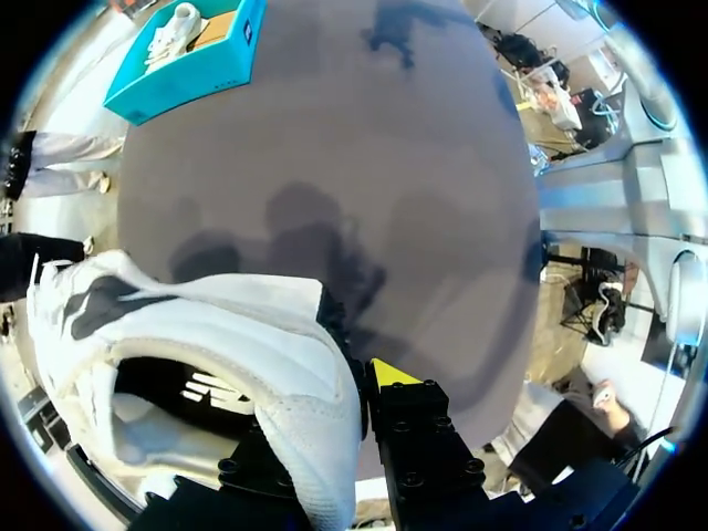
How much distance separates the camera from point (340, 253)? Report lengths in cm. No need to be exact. Point (340, 253) sits about 38cm away.
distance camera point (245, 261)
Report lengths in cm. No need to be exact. About 36cm.
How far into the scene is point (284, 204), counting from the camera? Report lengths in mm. Approximately 358mm.
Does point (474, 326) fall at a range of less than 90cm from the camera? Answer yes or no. Yes
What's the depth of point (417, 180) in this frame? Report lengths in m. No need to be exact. Close to 0.38m.
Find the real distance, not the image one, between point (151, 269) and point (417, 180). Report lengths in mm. They're about 535mm apart.
